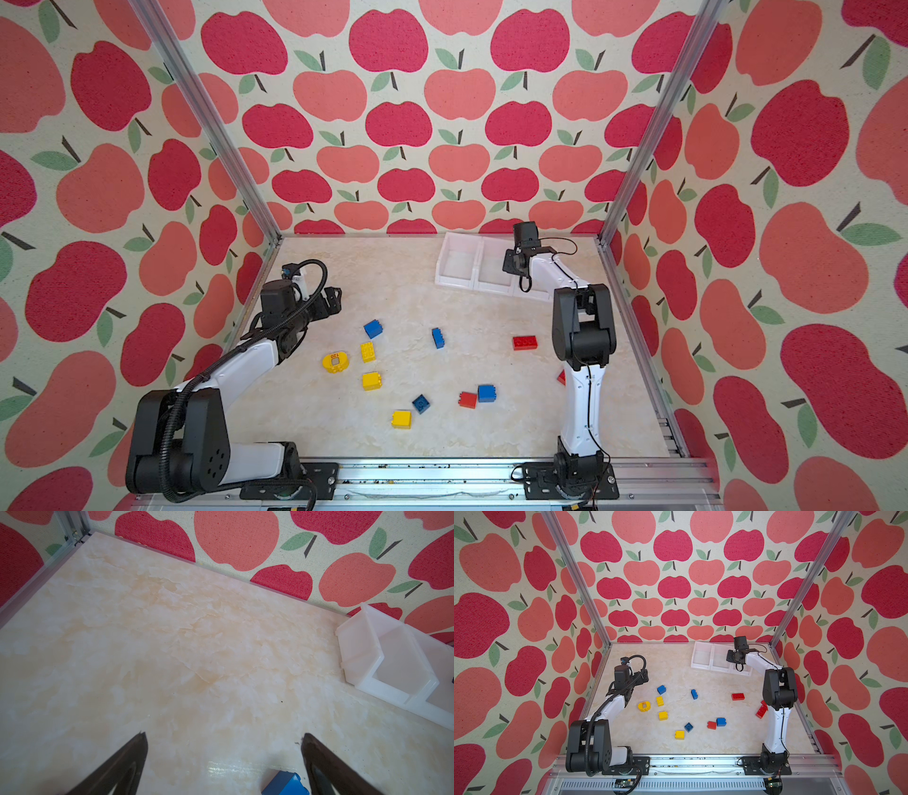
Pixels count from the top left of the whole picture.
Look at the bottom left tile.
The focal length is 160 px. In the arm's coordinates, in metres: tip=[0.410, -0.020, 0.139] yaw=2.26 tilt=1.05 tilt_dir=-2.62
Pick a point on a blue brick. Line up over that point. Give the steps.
Blue brick: at (285, 784)
Spot straight below the gripper: (194, 750)
Offset right in the image ≈ 0.105 m
Offset up in the image ≈ -0.033 m
Image right, in the arm's axes = (cos(yaw), sin(yaw)) = (cos(2.26), sin(2.26)) = (-0.636, 0.772)
Image up, in the arm's axes = (-sin(yaw), cos(yaw)) = (-0.772, -0.636)
Move = offset right × image right + offset up × image up = 0.105 × (-0.636, 0.772) + (-0.033) × (-0.772, -0.636) = (-0.041, 0.102) m
Target = tip + move = (0.410, -0.020) + (-0.041, 0.102) = (0.369, 0.082) m
Distance to move = √((-0.041)² + 0.102²) = 0.110 m
Lined up before the move (within 0.02 m)? 0.110 ≥ 0.02, so no
